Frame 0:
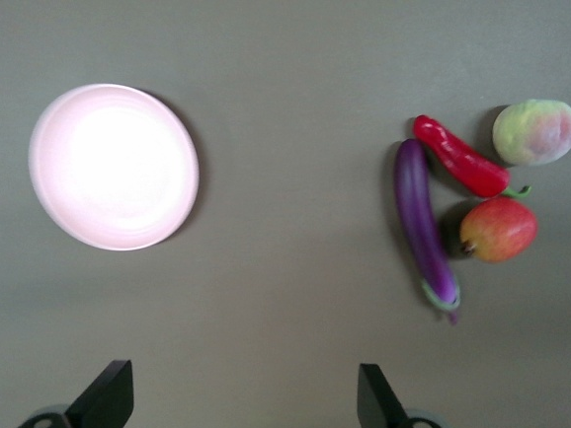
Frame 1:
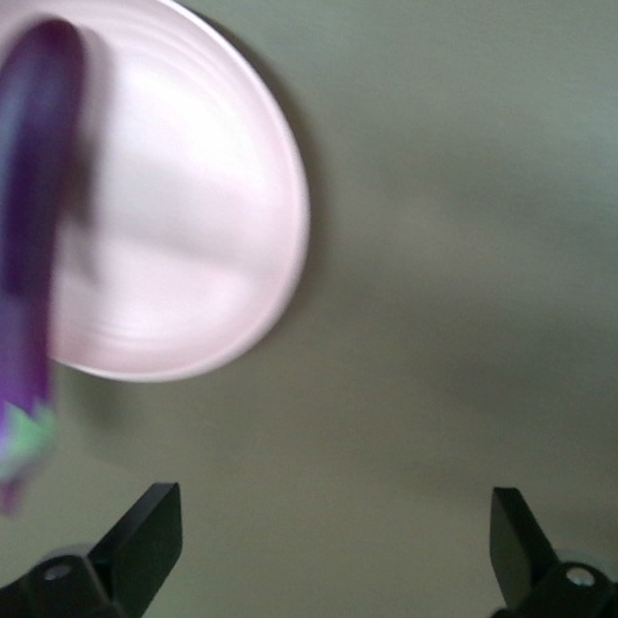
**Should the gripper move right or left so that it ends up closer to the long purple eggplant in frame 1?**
left

